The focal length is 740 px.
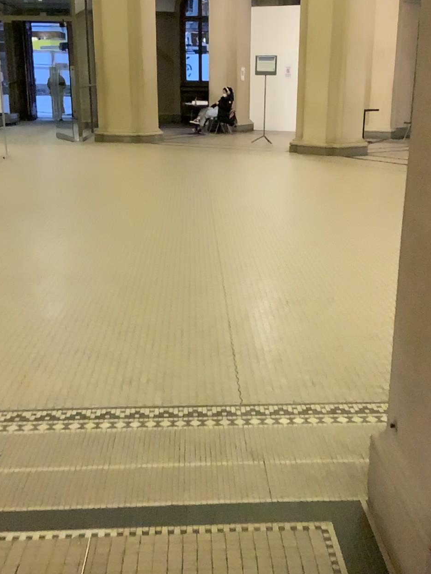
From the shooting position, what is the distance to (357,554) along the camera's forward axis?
221cm

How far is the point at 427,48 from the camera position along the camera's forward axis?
1901 mm

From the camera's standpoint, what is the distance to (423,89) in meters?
1.96

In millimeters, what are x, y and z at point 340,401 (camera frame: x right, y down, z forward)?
(553, 508, 3234)

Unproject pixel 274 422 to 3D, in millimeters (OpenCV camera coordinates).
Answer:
(247, 567, 3060)

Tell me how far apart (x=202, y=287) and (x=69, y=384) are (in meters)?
1.63

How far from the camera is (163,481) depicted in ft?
8.61

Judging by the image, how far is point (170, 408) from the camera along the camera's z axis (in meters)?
3.21

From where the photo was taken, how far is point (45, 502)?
2.49 metres

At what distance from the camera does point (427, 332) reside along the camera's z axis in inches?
77.4

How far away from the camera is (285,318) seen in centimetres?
432

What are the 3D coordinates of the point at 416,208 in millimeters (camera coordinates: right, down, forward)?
(556, -219, 2027)

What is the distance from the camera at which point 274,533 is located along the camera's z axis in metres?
2.31
